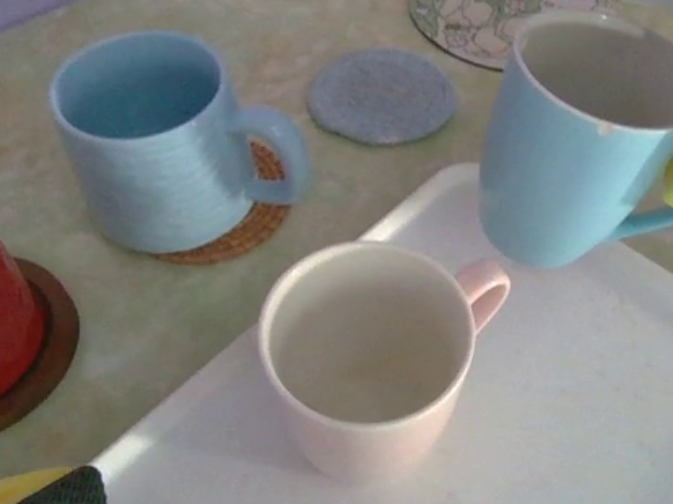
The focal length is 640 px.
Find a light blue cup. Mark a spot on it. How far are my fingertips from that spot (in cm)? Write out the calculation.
Where the fingertips would meet: pixel (412, 462), depth ≈ 9.5 cm
Light blue cup: pixel (584, 142), depth ≈ 24.5 cm
Ahead = object depth − fingertip depth = 24.5 − 9.5 = 15.0 cm
Right of the fingertips ≈ 6.8 cm
Down from the fingertips ≈ -7.6 cm
Distance = √(ahead² + right² + down²) = √(15.0² + 6.8² + (-7.6)²) = 18.1 cm
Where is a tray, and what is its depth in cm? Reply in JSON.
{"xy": [616, 426], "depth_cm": 33.0}
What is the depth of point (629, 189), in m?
0.263
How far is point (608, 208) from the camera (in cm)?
27.2
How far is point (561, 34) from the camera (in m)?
0.277
